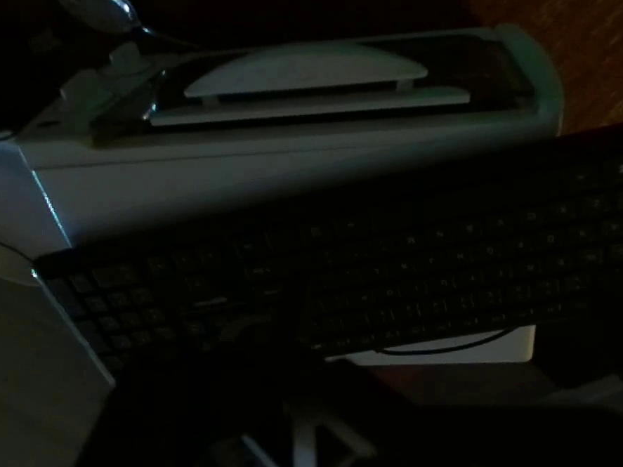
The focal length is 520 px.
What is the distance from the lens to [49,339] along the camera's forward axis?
166.7 centimetres

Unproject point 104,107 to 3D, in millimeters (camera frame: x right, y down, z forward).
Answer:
(-148, -90, 382)

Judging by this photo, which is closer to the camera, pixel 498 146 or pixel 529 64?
pixel 498 146

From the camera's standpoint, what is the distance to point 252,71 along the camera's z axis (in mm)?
306

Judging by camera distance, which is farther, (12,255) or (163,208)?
(12,255)

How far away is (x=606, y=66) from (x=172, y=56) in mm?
402

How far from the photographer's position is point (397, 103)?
301mm

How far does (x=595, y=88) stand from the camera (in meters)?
0.479

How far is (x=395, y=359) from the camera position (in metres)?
0.425

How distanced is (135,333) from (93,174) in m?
0.130

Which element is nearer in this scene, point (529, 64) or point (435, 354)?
point (529, 64)

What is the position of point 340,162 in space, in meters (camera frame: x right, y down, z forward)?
(0.019, -0.045, 0.326)

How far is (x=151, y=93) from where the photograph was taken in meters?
0.382

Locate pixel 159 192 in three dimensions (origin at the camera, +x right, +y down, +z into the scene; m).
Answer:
(-0.101, -0.027, 0.355)

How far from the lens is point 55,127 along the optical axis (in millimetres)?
364

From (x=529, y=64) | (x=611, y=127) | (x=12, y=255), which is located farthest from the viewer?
(x=12, y=255)

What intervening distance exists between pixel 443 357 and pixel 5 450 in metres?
1.637

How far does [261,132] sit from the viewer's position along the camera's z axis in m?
0.328

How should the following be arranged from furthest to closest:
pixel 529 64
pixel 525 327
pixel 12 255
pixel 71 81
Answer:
pixel 12 255 > pixel 71 81 > pixel 525 327 > pixel 529 64

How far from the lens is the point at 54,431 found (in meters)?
1.640

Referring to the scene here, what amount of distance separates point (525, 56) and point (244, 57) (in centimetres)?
19.6

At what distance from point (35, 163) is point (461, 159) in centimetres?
27.8
